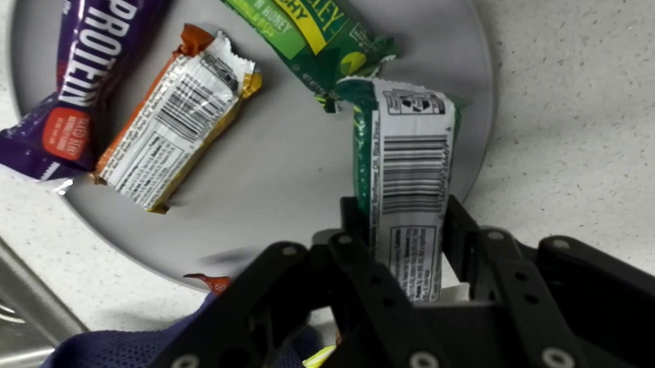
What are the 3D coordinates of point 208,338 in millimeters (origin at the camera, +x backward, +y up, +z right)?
(-84, -35, -27)

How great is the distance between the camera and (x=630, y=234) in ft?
0.891

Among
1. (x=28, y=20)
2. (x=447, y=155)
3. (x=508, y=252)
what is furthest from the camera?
(x=28, y=20)

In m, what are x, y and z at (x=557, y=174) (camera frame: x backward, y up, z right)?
(-0.246, 0.006, 0.151)

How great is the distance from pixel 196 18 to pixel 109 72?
51 millimetres

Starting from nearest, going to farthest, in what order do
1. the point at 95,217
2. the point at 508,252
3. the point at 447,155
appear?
the point at 508,252, the point at 447,155, the point at 95,217

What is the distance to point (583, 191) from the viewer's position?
0.828ft

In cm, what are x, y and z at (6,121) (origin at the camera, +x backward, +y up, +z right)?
(-22.9, 3.8, -19.5)

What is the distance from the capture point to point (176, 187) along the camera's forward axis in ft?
0.766

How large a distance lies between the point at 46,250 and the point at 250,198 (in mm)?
165

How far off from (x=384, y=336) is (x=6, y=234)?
31.5cm

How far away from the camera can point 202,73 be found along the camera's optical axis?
0.184 metres

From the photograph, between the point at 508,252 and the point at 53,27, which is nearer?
the point at 508,252

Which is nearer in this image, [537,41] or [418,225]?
[418,225]

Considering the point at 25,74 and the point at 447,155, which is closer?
the point at 447,155

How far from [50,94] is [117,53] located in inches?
2.32

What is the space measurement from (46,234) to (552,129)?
0.352m

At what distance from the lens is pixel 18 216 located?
10.46 inches

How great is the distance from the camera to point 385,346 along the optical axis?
0.241 ft

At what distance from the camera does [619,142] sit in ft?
0.766

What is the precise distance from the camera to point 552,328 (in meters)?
0.076

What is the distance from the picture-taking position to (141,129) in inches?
7.82
